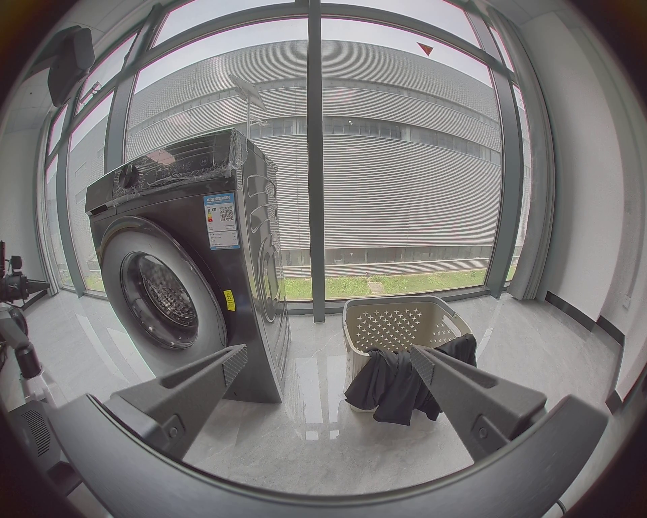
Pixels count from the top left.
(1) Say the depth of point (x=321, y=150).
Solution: Around 0.73 meters
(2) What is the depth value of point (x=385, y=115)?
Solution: Around 0.78 meters
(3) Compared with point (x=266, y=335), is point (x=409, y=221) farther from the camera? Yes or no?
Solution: Yes
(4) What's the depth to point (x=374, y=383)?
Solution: Around 0.35 meters
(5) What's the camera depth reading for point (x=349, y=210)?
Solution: Around 0.96 meters
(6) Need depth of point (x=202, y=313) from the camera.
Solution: Around 0.33 meters
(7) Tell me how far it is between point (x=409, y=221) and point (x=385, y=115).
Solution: Around 0.64 meters
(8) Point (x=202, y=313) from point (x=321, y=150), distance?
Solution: Around 0.78 meters
